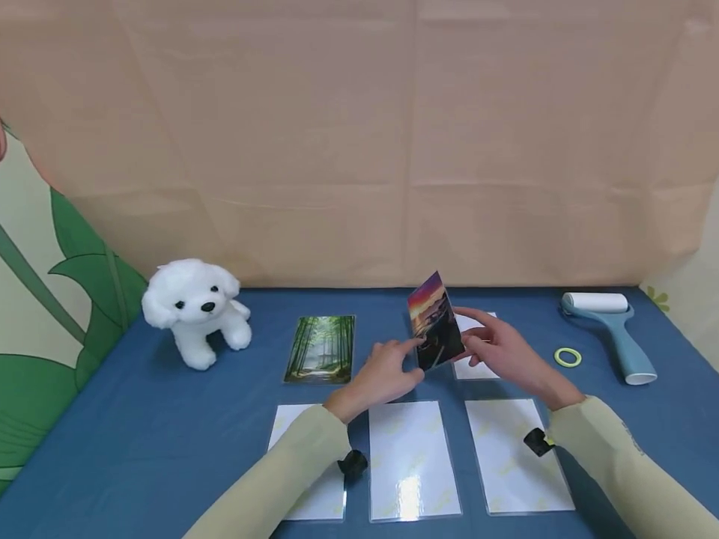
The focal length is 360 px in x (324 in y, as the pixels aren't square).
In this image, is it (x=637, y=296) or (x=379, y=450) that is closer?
(x=379, y=450)

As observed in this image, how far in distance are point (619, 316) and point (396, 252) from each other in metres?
0.42

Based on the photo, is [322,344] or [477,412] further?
[322,344]

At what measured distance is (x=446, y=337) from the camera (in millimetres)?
525

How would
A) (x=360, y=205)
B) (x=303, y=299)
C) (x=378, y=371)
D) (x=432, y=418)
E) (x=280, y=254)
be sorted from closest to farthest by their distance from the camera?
(x=378, y=371) → (x=432, y=418) → (x=360, y=205) → (x=280, y=254) → (x=303, y=299)

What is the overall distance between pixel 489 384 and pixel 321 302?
348 millimetres

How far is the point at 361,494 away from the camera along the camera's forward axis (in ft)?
1.43

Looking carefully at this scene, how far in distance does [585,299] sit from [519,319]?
4.91 inches

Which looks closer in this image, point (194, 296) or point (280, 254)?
point (194, 296)

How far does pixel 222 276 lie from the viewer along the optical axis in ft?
1.82

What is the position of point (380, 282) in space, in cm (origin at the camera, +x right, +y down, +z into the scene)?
(4.0, 2.6, 67.7)

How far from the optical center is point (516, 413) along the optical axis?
498 millimetres

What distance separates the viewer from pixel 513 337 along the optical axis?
433 millimetres

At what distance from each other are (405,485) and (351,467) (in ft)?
0.24

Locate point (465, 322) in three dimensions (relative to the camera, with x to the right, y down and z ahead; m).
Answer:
(0.154, 0.086, 0.503)

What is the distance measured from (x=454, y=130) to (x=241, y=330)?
48.7 cm

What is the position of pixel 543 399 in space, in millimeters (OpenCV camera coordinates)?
(213, 167, 395)

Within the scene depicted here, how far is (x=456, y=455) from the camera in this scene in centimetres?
46.4

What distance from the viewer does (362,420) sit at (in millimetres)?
510

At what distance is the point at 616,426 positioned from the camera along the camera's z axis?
1.136 feet

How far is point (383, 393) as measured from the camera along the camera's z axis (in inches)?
17.49

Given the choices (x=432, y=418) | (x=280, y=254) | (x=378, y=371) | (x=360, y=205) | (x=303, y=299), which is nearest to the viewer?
(x=378, y=371)

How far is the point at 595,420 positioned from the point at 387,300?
41.7cm
